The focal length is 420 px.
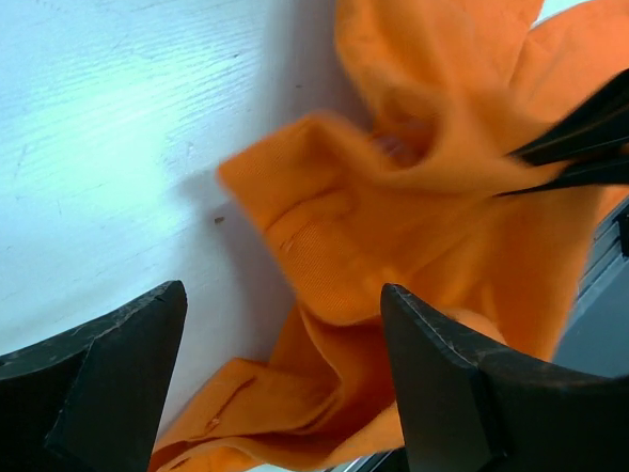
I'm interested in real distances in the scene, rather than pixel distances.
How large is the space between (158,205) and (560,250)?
212 mm

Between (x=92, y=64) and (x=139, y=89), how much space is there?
2.5 cm

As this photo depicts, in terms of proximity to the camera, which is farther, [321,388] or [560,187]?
[321,388]

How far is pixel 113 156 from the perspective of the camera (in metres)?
0.22

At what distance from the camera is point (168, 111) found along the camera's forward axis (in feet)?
0.78

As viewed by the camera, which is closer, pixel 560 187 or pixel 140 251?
pixel 560 187

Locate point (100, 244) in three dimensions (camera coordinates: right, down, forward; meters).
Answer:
(-0.117, 0.004, 0.224)

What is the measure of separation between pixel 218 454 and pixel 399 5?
29.1 centimetres

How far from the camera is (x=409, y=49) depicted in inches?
9.49

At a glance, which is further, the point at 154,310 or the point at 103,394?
the point at 154,310

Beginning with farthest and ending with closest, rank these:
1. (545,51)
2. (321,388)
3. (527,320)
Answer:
(545,51), (321,388), (527,320)

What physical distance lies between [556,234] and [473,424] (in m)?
0.16

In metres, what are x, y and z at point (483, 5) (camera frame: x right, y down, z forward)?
(0.147, -0.201, 0.374)

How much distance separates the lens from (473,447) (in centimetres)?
7.2

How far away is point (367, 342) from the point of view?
234 mm

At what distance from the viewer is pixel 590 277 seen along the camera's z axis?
0.55 meters

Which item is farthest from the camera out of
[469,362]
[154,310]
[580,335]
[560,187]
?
[580,335]

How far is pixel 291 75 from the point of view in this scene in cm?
28.0

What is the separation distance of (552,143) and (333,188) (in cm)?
10.0

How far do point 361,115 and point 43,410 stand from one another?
0.29 metres

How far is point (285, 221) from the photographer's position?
221 millimetres

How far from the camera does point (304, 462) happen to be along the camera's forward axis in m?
0.23

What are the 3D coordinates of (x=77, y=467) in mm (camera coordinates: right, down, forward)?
(-46, 45, 77)
